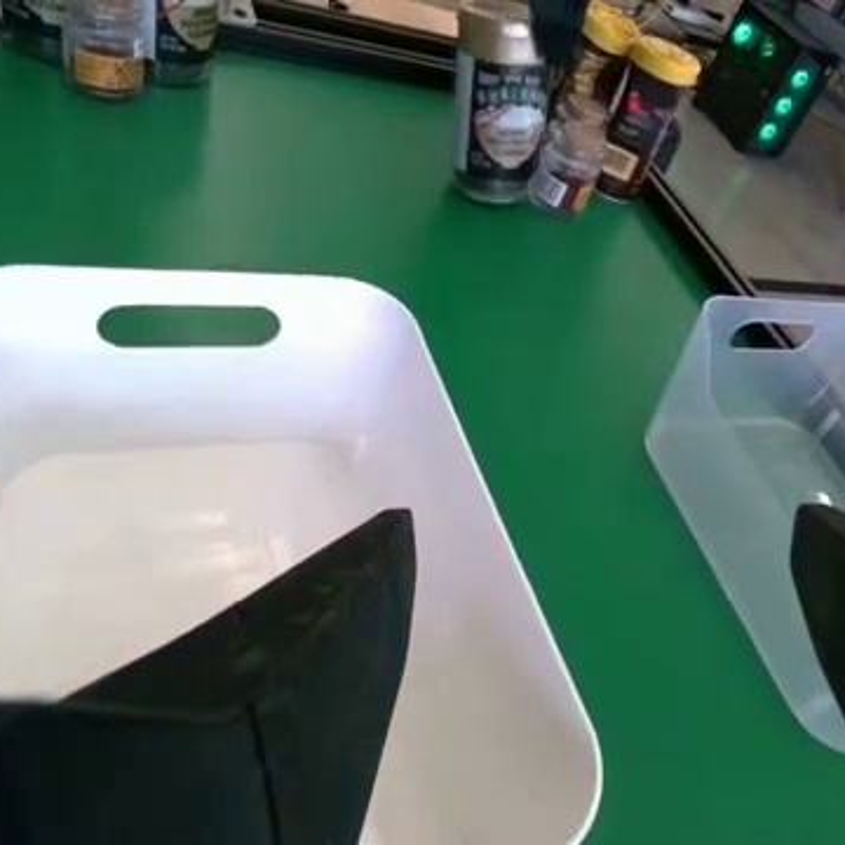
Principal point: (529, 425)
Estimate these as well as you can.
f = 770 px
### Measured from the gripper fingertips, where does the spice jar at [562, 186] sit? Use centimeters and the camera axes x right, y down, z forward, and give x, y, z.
[1.6, -17.5, 40.2]

